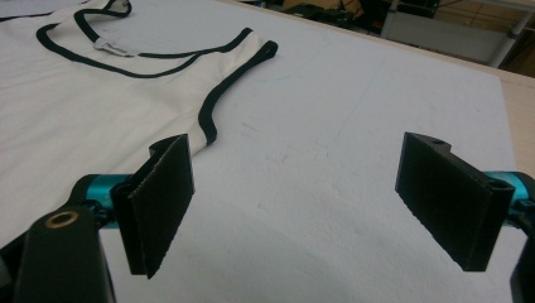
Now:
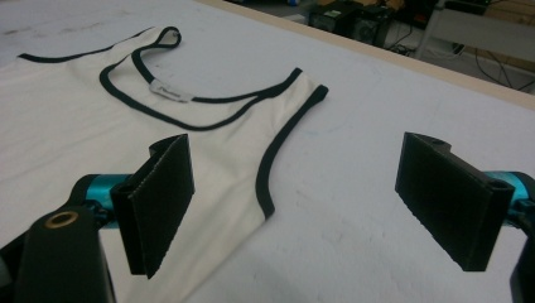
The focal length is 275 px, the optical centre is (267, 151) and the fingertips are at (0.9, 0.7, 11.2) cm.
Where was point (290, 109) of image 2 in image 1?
[239, 62]
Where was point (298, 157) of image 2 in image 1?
[245, 97]
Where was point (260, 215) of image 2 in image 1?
[202, 140]
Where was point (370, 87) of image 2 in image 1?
[320, 48]
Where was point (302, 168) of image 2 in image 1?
[248, 105]
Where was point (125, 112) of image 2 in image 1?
[65, 64]
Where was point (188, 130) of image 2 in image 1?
[133, 77]
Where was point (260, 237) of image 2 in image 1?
[202, 160]
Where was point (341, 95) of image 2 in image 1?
[291, 53]
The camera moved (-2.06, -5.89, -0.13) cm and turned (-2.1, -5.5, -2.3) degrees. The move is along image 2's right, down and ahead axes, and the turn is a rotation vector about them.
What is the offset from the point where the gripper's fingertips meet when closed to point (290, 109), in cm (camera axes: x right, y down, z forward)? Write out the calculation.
Match in image 1: (239, 62)
Lens distortion: small
Without the rotation = (239, 62) rotated by (2.1, 5.5, 2.3) degrees = (269, 51)
Parallax in y = 51 - 109 = -58 px
Pixels from centre = 51 - 151 = -100 px
Depth = (focal length · move down - pixels from centre · move ahead) / parallax = (275 · (-5.89) - (-100) · (-0.13)) / (-58) = (-1619.75 - 13) / (-58) = -1632.75 / (-58) = 28.2 cm
Right of the camera = (x - centre x) · depth / focal length = (290 - 267) · 28.2 / 275 = 2.4 cm
Down from the camera = (y - centre y) · depth / focal length = (109 - 151) · 28.2 / 275 = -4.3 cm
From the fingertips = (right, down, depth) - fingertips = (2.4, -4.3, 28.2) - (0.9, 0.7, 11.2) = (1.5, -5.0, 17.0) cm
Is that point where the fingertips would close? no
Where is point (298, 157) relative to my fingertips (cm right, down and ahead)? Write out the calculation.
Match in image 1: (245, 97)
Lens distortion: small
Without the rotation = (245, 97) rotated by (2.1, 5.5, 2.3) degrees = (274, 86)
Parallax in y = 86 - 157 = -71 px
Pixels from centre = 86 - 151 = -65 px
Depth = (focal length · move down - pixels from centre · move ahead) / parallax = (275 · (-5.89) - (-65) · (-0.13)) / (-71) = (-1619.75 - 8.45) / (-71) = -1628.2 / (-71) = 22.9 cm
Right of the camera = (x - centre x) · depth / focal length = (298 - 267) · 22.9 / 275 = 2.6 cm
Down from the camera = (y - centre y) · depth / focal length = (157 - 151) · 22.9 / 275 = 0.5 cm
From the fingertips = (right, down, depth) - fingertips = (2.6, 0.5, 22.9) - (0.9, 0.7, 11.2) = (1.7, -0.2, 11.7) cm
Is that point where the fingertips would close? no
